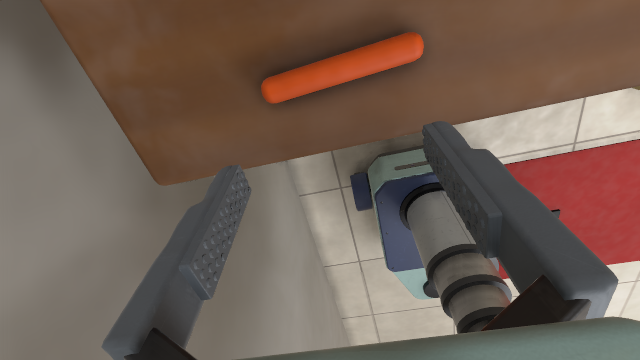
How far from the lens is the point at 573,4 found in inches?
6.60

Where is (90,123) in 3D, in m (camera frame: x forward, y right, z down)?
(0.311, -0.239, -0.059)

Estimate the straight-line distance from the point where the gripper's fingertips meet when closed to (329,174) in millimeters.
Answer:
1008

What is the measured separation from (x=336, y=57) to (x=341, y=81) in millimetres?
14

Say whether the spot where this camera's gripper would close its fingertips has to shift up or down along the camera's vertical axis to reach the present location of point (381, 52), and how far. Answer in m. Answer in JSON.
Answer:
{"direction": "up", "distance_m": 0.063}

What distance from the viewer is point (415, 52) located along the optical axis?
168 mm

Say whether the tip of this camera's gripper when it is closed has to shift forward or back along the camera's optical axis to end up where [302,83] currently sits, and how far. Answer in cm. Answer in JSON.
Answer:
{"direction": "forward", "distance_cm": 4.3}

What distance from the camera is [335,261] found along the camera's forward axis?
1.394m

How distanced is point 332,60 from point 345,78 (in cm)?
1.3

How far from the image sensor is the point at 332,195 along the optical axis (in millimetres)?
1194

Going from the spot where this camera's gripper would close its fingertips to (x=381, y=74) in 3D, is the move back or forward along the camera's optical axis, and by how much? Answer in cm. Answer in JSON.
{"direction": "forward", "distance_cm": 5.5}

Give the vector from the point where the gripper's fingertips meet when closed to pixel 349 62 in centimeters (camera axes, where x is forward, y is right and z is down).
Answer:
(3.7, 1.2, -5.8)

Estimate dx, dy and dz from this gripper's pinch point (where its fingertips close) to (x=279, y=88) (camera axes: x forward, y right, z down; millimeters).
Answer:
(45, -29, -46)

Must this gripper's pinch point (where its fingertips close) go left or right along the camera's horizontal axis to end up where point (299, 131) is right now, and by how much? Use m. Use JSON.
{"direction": "left", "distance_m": 0.019}

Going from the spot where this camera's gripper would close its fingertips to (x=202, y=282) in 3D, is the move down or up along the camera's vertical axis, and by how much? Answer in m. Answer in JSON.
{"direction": "down", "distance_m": 0.040}

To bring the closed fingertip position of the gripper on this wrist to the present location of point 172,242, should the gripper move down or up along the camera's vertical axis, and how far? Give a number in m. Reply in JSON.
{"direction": "down", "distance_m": 0.029}

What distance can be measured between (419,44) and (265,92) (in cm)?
9.2

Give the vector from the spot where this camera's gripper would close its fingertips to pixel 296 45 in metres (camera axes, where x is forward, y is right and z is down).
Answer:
(0.047, -0.019, -0.073)

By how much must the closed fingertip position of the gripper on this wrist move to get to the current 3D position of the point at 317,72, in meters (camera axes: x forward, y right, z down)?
(0.041, -0.006, -0.054)

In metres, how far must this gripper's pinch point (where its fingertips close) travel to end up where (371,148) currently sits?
0.968
